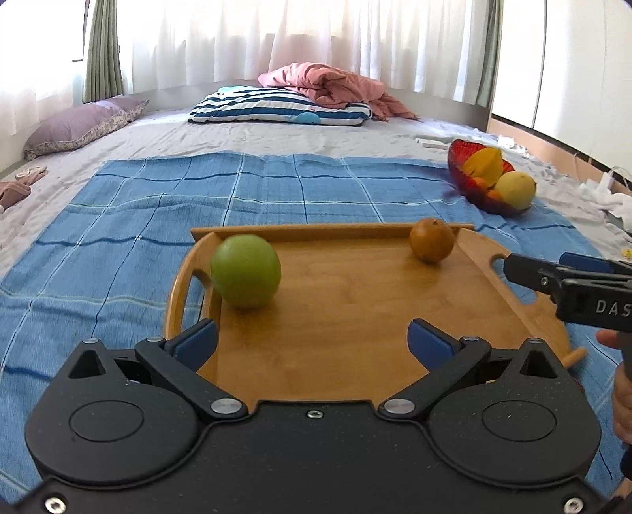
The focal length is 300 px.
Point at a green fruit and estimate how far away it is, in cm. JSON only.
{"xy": [244, 266], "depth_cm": 23.0}
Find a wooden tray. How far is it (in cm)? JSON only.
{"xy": [330, 338], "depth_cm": 23.1}
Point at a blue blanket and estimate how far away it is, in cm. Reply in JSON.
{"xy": [97, 273], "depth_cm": 26.7}
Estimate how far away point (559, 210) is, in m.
0.556
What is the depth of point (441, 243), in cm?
31.0
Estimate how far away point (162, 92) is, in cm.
131.0
